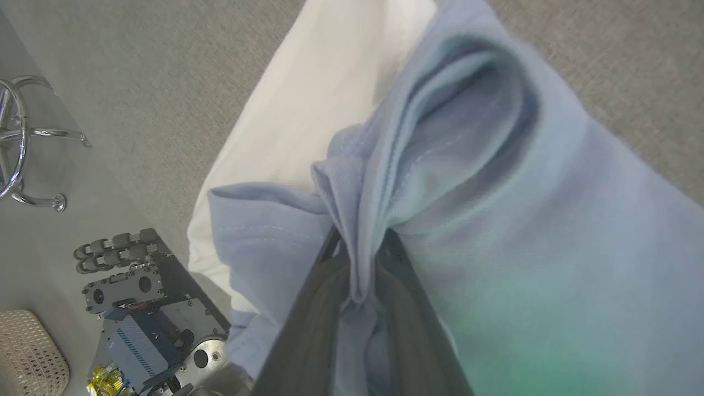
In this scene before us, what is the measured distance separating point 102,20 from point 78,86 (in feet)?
0.145

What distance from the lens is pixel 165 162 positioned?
0.479 ft

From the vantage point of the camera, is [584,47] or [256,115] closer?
[584,47]

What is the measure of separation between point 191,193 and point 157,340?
0.398m

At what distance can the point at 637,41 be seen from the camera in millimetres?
89

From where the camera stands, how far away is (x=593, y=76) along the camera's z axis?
0.304ft

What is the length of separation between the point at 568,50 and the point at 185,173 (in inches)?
6.97

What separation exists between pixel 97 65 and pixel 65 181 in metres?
0.783

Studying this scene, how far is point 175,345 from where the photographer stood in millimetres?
415

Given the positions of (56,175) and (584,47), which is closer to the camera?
(584,47)

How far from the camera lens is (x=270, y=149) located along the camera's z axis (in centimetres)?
13.2

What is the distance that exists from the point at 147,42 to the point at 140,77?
20 mm

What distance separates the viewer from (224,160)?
0.451 feet

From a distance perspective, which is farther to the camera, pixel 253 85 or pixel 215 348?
pixel 215 348

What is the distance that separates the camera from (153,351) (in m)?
0.392

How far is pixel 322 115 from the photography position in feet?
0.405

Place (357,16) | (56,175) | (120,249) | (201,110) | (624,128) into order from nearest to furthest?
(624,128) → (357,16) → (201,110) → (120,249) → (56,175)

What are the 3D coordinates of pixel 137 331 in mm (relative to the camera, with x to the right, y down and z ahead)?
(-324, 204, 397)

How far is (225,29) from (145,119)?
0.225ft

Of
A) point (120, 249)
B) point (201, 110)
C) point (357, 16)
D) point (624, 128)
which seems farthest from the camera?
point (120, 249)

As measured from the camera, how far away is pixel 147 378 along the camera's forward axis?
386 mm

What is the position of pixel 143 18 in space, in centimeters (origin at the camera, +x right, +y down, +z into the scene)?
(-11.5, -9.8, 14.3)

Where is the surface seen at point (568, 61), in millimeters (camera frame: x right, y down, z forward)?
(77, -49, 94)
